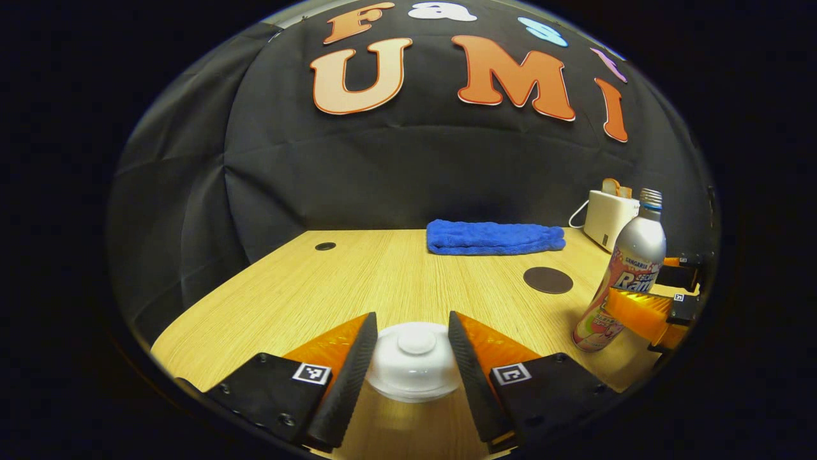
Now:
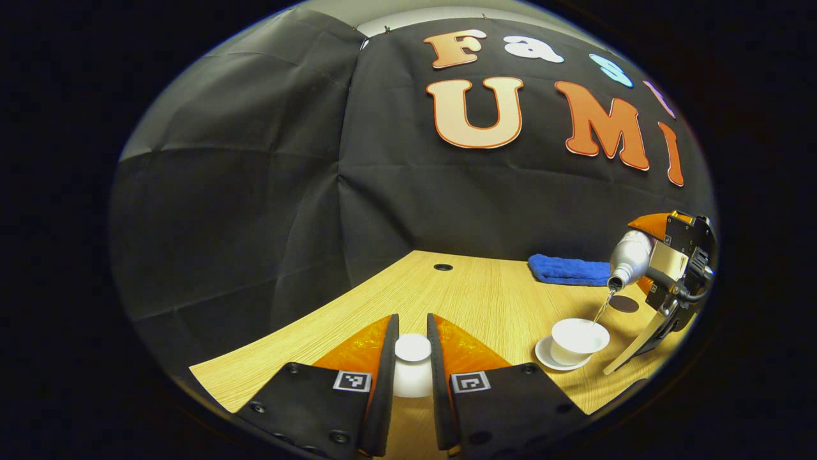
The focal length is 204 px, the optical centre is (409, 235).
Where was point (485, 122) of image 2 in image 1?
[364, 84]
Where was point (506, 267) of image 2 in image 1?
[398, 238]
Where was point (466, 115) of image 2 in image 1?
[344, 82]
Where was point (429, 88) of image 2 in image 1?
[312, 63]
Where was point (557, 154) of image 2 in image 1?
[448, 106]
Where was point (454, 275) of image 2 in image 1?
[332, 254]
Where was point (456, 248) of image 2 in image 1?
[349, 222]
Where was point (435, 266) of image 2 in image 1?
[317, 246]
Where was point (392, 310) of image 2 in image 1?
[247, 301]
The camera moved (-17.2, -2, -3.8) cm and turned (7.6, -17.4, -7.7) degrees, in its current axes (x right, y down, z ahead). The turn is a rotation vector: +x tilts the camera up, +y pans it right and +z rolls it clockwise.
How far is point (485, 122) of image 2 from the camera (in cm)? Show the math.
Match in image 1: (364, 84)
Lens distortion: too large to triangulate
Depth ≈ 52.9 cm
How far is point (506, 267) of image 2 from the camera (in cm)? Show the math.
Match in image 1: (398, 238)
Lens distortion: too large to triangulate
Depth ≈ 59.0 cm
